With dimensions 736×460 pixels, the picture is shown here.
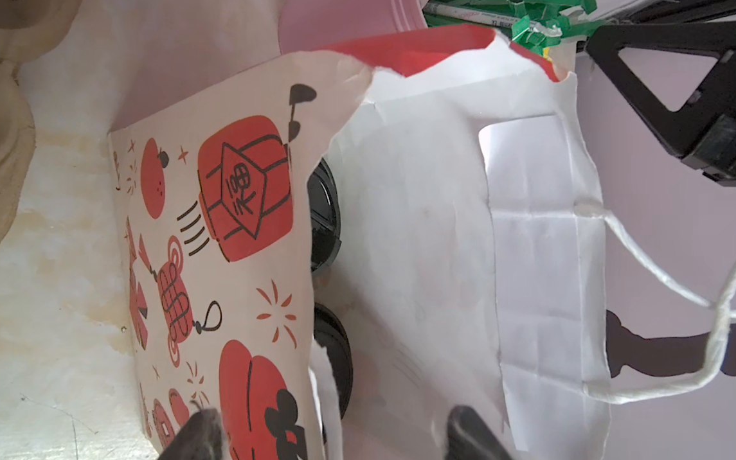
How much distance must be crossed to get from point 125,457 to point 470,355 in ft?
0.832

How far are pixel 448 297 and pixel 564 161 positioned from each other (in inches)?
3.79

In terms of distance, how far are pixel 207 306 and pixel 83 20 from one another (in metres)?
0.231

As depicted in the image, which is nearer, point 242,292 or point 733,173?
point 242,292

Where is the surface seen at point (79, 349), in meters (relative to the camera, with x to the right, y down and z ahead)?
(-0.196, 0.075, 0.281)

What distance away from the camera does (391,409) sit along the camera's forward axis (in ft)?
0.963

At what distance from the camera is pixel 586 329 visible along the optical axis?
0.663ft

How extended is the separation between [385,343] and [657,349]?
618 millimetres

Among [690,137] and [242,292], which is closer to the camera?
[242,292]

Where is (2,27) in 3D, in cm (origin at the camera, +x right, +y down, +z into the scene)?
(-19.2, -9.9, 20.1)

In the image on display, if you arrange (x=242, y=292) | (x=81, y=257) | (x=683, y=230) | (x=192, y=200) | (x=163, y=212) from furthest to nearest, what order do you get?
(x=683, y=230)
(x=81, y=257)
(x=163, y=212)
(x=192, y=200)
(x=242, y=292)

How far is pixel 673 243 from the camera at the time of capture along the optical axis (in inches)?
28.43

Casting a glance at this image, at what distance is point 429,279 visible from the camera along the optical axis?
0.847 feet

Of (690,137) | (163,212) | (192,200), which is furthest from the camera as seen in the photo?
(690,137)

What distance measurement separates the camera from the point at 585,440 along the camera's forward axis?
208 mm

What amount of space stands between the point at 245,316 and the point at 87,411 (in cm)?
23.2

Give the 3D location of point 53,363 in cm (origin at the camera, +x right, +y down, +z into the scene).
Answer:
(-20.7, 8.1, 27.2)

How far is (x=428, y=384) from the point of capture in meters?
0.274

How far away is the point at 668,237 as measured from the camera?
728 mm

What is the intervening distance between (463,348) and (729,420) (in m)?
0.628

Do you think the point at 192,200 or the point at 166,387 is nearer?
the point at 192,200

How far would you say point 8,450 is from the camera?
0.259m

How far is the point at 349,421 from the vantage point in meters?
0.309
